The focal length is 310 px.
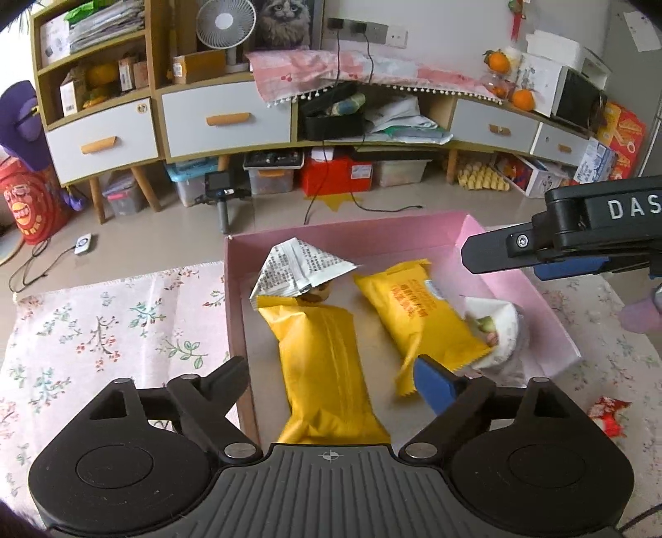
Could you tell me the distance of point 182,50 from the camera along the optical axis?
0.614 metres

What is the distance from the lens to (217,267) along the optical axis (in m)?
0.287

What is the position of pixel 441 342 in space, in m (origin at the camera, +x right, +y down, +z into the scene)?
(0.072, 0.038, 0.193)

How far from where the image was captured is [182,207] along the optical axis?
90.0cm

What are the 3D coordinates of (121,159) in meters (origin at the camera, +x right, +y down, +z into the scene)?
(-0.600, -0.360, 0.678)

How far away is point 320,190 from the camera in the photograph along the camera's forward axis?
0.972 metres

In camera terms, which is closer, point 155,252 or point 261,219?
point 155,252

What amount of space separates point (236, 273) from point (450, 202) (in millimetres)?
992

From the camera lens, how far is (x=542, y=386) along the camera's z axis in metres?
0.079

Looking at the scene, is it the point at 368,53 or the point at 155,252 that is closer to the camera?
the point at 155,252

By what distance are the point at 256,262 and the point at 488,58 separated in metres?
1.336

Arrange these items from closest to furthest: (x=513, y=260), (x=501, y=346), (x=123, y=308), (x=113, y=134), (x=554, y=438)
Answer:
1. (x=554, y=438)
2. (x=513, y=260)
3. (x=501, y=346)
4. (x=123, y=308)
5. (x=113, y=134)

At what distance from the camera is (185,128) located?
0.697m

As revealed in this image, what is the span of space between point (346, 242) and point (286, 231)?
57 millimetres

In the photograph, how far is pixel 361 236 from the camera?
0.284 m

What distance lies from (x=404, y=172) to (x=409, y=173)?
0.071ft

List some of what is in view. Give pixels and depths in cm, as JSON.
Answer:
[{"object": "pink box", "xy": [351, 236], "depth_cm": 28.1}]

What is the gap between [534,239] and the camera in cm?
9.6
